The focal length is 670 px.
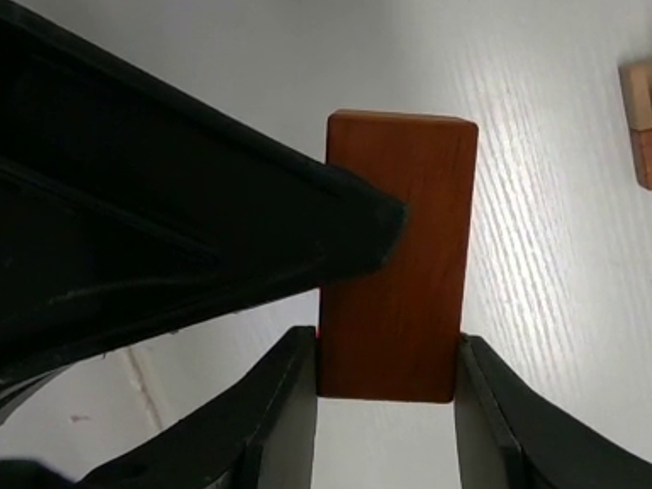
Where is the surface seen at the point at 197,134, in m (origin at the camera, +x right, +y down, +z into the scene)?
(-0.023, -0.020, 0.124)

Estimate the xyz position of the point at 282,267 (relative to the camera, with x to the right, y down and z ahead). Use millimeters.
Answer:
(-8, 4, 126)

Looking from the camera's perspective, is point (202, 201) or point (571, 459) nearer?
point (571, 459)

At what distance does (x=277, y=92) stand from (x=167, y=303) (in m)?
0.227

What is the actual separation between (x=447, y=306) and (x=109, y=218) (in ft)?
0.222

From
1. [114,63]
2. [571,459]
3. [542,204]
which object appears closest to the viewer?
[571,459]

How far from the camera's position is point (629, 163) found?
31.9 cm

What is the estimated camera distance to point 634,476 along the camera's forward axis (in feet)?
0.221

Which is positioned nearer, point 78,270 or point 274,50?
point 78,270

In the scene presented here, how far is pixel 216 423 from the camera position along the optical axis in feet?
0.301

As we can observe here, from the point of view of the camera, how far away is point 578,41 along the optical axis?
30.8cm

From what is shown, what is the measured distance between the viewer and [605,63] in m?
0.309

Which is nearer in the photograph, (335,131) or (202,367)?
(335,131)

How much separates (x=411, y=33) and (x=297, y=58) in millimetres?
56

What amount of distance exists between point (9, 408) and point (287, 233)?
8.3cm

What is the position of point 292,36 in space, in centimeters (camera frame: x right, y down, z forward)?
(-1.6, -10.0, 32.6)

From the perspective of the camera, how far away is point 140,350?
383 mm

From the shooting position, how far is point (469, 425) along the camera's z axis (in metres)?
0.112

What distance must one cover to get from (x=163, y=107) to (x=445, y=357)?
7.4 cm

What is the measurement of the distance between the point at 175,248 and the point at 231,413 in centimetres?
4.0

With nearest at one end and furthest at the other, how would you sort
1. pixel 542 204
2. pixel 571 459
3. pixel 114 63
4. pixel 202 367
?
pixel 571 459
pixel 114 63
pixel 542 204
pixel 202 367

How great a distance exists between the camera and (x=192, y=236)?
4.93 inches

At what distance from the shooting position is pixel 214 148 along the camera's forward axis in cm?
12.5
